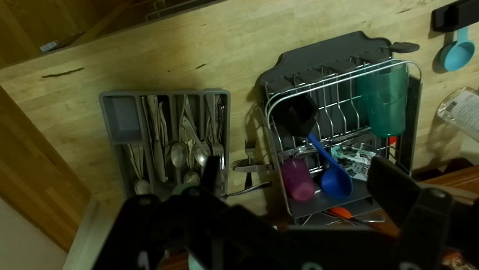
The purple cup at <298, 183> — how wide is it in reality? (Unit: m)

0.067 m

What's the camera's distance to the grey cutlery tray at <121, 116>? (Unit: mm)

599 mm

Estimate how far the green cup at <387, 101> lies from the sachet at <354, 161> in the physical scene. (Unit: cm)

17.3 cm

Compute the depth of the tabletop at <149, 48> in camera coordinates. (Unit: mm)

540 mm

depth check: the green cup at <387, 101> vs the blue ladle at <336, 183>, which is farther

the blue ladle

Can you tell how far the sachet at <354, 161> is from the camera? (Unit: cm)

64.4 cm

